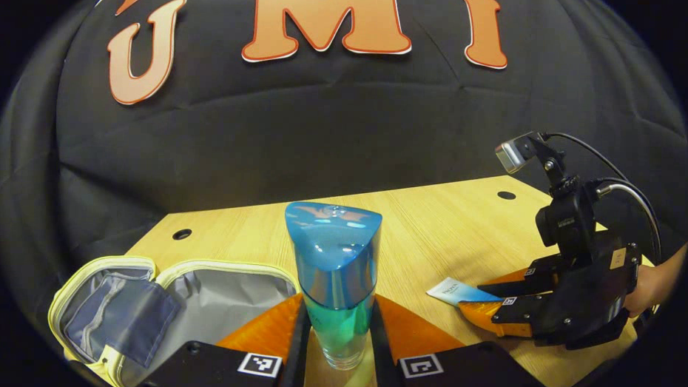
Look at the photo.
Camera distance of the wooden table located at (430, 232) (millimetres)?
about 471 millimetres
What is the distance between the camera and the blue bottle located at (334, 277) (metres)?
about 0.084 metres
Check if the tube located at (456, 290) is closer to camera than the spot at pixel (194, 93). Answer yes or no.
yes
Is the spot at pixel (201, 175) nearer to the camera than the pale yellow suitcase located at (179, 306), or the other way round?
the pale yellow suitcase located at (179, 306)
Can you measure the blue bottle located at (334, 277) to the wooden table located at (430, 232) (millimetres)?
about 434 millimetres
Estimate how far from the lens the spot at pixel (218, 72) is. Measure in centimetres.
about 43.5 centimetres
